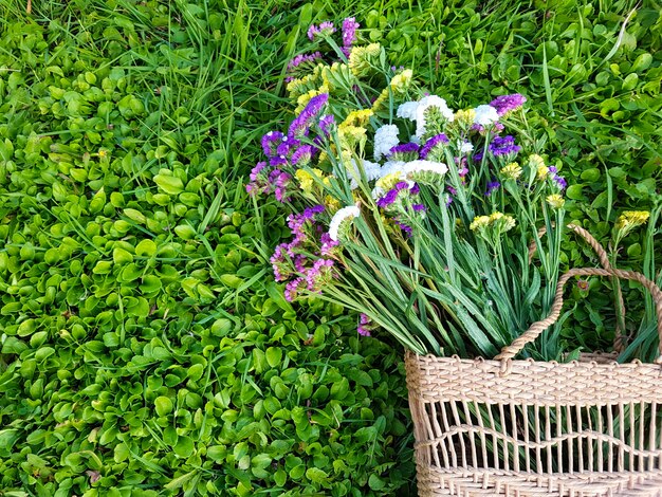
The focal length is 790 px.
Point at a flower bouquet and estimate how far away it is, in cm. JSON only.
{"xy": [412, 205], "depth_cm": 84.4}
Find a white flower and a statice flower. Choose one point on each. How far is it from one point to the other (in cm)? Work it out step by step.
White flower: pixel (424, 167), depth ≈ 79.4 cm
Statice flower: pixel (307, 116), depth ≈ 87.0 cm
Difference in the image plane ≈ 13.6 cm
Depth difference = 87.0 − 79.4 = 7.6 cm
Distance = √(difference in the image plane² + depth difference²) = √(13.6² + 7.6²) = 15.6 cm
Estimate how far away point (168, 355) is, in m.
0.988
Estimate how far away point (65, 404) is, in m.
0.985
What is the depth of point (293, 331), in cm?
101.3
